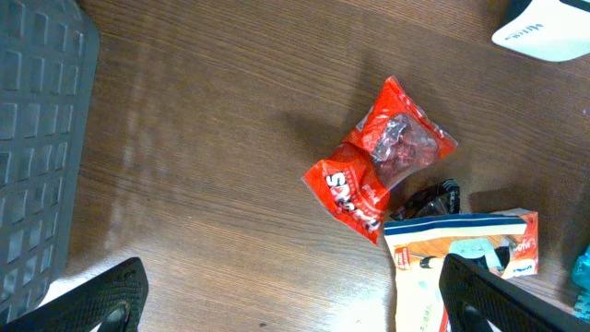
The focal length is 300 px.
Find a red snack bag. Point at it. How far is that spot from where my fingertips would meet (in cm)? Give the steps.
Where the fingertips would meet: pixel (292, 272), depth ≈ 9.5 cm
Red snack bag: pixel (396, 142), depth ≈ 30.8 cm
Forward = object depth − fingertip depth = 30.8 − 9.5 = 21.3 cm
Right of the fingertips ≈ 10.5 cm
Down from the fingertips ≈ -5.9 cm
Straight-line distance = √(forward² + right² + down²) = √(21.3² + 10.5² + (-5.9)²) = 24.5 cm
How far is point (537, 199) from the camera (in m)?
0.35
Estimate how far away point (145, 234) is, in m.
0.35
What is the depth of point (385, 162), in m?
0.31
